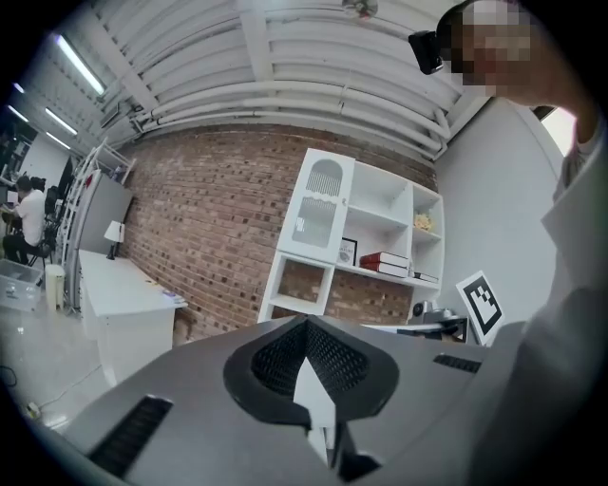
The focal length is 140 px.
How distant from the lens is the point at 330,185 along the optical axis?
75.3 cm

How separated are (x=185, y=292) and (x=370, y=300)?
4.746 ft

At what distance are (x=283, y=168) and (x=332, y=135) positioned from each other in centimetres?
64.5

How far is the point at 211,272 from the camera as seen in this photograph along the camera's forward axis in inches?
38.63

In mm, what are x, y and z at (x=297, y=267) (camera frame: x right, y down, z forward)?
(-48, 162, 992)

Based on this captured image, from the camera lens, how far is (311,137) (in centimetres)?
121.2

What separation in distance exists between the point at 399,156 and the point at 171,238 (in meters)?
2.357

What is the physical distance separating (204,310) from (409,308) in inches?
63.37

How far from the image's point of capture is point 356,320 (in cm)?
92.6

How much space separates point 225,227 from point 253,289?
1.747 feet

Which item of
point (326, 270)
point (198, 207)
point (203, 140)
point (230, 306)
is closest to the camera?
point (326, 270)

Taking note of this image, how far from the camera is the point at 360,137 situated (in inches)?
47.94

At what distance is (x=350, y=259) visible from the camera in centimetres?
89.9

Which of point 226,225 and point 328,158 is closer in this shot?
point 328,158

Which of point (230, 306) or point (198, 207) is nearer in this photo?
point (230, 306)

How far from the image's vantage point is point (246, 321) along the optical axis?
0.925 m

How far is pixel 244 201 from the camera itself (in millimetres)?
1084

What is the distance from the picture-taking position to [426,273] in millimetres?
796

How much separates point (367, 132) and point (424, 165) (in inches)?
28.61

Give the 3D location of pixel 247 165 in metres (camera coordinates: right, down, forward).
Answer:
(-0.513, -0.706, 1.147)

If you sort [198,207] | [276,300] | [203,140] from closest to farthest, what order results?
[276,300] → [198,207] → [203,140]

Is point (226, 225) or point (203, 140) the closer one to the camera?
point (226, 225)

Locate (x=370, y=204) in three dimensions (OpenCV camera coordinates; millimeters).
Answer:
(498, -298, 1004)
